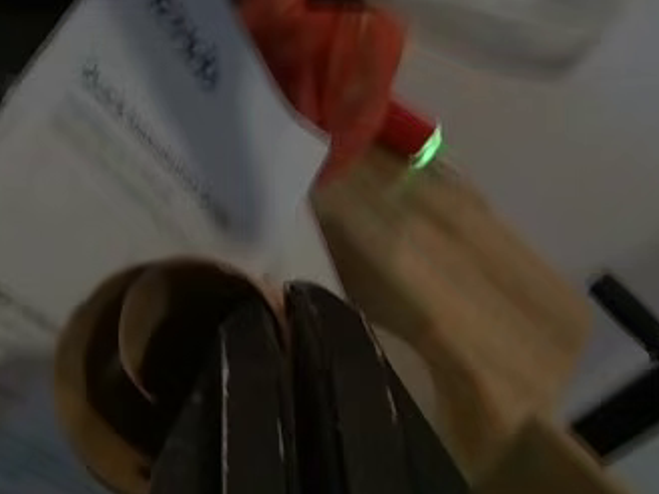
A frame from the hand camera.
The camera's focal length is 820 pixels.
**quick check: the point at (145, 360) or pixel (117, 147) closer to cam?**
The point at (145, 360)

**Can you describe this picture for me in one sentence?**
It is a dim, blurry close-up of dark gripper jaws over a cluttered pale surface, with a round brown open-topped object, printed paper, something tan, and a red item with a glowing green tip.

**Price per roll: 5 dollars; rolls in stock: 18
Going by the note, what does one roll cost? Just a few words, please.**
5 dollars

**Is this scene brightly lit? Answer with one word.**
No

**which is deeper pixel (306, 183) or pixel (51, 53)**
Pixel (306, 183)

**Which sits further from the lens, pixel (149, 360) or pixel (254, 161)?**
Pixel (254, 161)

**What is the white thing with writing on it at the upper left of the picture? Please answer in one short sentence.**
It looks like a sheet of printed paper.

